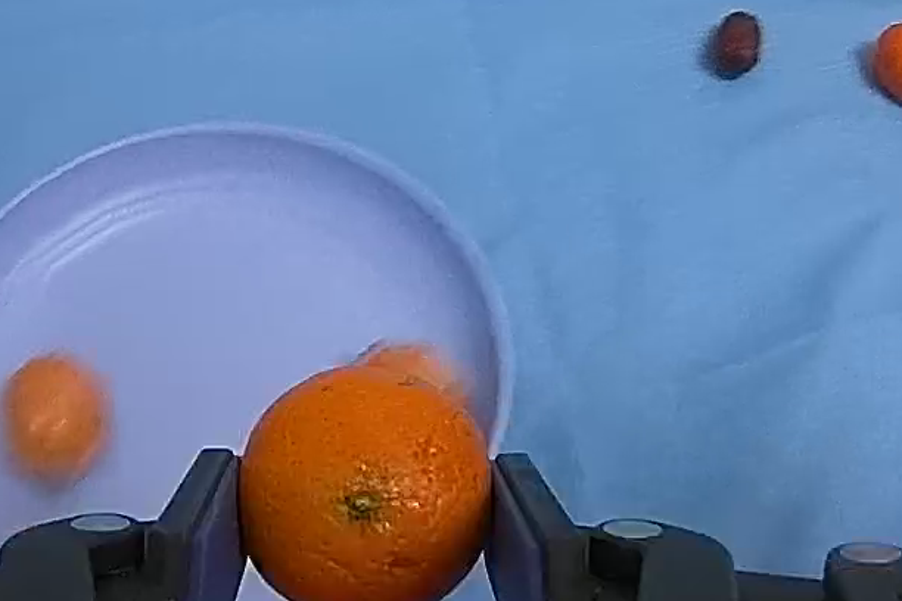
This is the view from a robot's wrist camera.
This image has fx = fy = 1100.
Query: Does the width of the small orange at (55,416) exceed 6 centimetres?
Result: No.
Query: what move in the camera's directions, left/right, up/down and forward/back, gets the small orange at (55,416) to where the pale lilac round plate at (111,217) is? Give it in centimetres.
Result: 0.2 centimetres to the right, 6.3 centimetres up, 7.3 centimetres forward.
